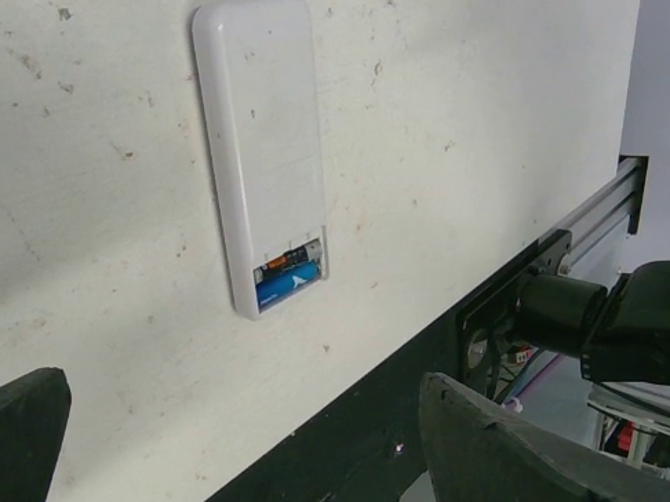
Operator: Which vertical direction in the frame gets the black rail seen at (330, 472) over to the darker battery seen at (288, 262)?
Robot: up
Operator: If you start at the remote control seen at (258, 127) and move toward the black rail seen at (330, 472) in the picture, do you go down or up?
Robot: down
Operator: Say the gripper slides left. Does it end up farther from the darker battery seen at (288, 262)? Yes or no?
Robot: yes
Operator: Is the robot hand farther right than the black rail seen at (330, 472)? Yes or no?
Robot: no
Operator: depth check: moving the remote control seen at (258, 127) to the black rail seen at (330, 472), does it go closer to the camera or farther from it?
Robot: farther
